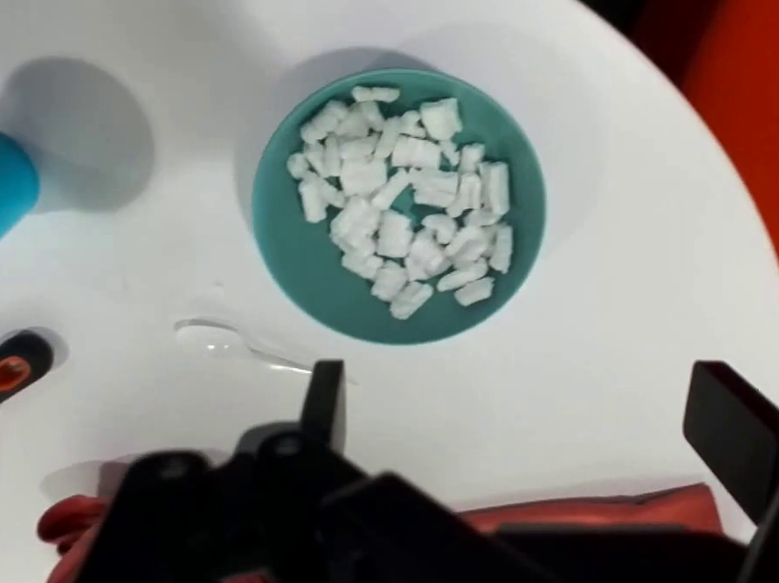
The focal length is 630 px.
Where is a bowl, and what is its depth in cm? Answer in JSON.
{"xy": [326, 290], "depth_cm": 42.3}
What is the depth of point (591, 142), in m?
0.414
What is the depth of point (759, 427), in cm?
12.8
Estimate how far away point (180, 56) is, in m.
0.394
